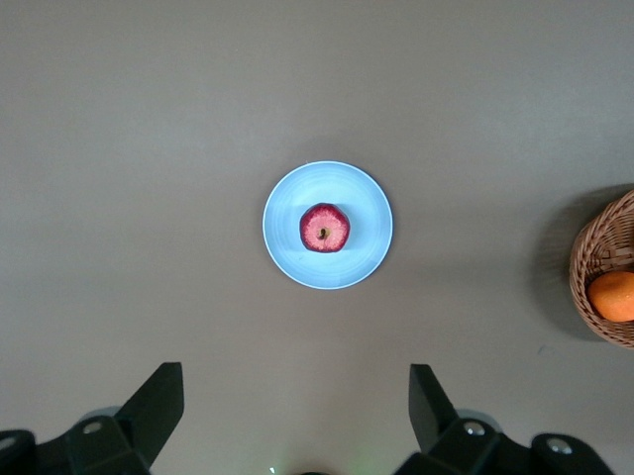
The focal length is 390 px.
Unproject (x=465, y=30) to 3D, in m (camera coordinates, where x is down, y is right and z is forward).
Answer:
(-0.304, 0.208, 0.547)

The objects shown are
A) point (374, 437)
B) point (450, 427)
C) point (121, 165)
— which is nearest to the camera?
point (450, 427)

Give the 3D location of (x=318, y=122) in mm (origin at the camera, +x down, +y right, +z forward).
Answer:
(-183, -3, 586)

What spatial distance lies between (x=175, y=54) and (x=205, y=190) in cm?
21.0

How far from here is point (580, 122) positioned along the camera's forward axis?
55.8 cm

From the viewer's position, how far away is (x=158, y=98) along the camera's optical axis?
1.958 feet

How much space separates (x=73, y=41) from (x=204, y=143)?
25.4 cm

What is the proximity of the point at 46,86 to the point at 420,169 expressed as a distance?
60.6 centimetres

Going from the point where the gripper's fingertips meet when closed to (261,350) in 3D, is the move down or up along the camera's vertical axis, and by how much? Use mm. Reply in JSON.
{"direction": "down", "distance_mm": 127}

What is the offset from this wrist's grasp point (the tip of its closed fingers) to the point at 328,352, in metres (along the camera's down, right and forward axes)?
(0.128, 0.024, 0.493)

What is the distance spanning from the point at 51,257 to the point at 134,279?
153 mm

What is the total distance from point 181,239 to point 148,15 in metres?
0.347

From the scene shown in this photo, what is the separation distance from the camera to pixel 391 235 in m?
0.610

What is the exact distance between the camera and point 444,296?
0.624 metres

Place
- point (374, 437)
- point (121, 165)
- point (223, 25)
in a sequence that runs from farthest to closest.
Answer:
point (374, 437) > point (121, 165) > point (223, 25)

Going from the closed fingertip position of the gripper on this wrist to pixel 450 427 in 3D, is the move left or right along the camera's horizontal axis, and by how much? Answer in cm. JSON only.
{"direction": "right", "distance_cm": 4.7}

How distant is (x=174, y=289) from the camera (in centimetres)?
65.7

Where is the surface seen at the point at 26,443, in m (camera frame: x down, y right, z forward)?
(0.052, -0.075, 0.097)

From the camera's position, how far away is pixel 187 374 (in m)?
0.686

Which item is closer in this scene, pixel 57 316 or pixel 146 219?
pixel 146 219

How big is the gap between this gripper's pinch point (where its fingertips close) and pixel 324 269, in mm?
454

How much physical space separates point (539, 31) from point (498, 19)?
0.060m

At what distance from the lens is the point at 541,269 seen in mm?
603

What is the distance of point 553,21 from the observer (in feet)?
1.760

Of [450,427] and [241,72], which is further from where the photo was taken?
[241,72]

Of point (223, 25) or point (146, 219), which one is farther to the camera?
point (146, 219)

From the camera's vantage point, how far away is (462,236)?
60.3 centimetres
